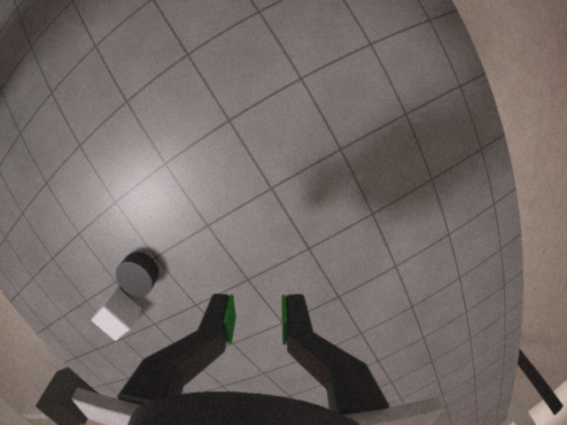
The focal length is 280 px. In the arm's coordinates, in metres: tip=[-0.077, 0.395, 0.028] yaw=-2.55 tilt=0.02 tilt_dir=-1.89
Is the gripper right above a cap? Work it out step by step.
Cap: at (137, 274)
Going straight down, the gripper lands at: (263, 230)
Error right in the image ≈ -0.104 m
Error up in the image ≈ -0.030 m
Image right, in the arm's axes = (cos(yaw), sin(yaw)) = (cos(-2.55), sin(-2.55)) = (-0.830, -0.558)
Image up, in the arm's axes = (-sin(yaw), cos(yaw)) = (0.558, -0.830)
Move = error right * image right + error up * image up = -0.104 * (-0.830, -0.558) + (-0.030) * (0.558, -0.830) = (0.070, 0.083) m
New position = tip + move = (-0.077, 0.395) + (0.070, 0.083) = (-0.007, 0.478) m
Length of the move = sqrt(0.070^2 + 0.083^2) = 0.109 m
Lined up (within 0.02 m)? 0.109 >= 0.02, so no
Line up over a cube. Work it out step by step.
Cube: at (117, 314)
Going straight down, the gripper lands at: (263, 230)
Error right in the image ≈ -0.131 m
Error up in the image ≈ -0.068 m
Image right, in the arm's axes = (cos(yaw), sin(yaw)) = (cos(-2.55), sin(-2.55)) = (-0.830, -0.558)
Image up, in the arm's axes = (-sin(yaw), cos(yaw)) = (0.558, -0.830)
Move = error right * image right + error up * image up = -0.131 * (-0.830, -0.558) + (-0.068) * (0.558, -0.830) = (0.071, 0.130) m
New position = tip + move = (-0.077, 0.395) + (0.071, 0.130) = (-0.006, 0.525) m
Length of the move = sqrt(0.071^2 + 0.130^2) = 0.148 m
Lined up before the move (within 0.02 m)? 0.148 >= 0.02, so no
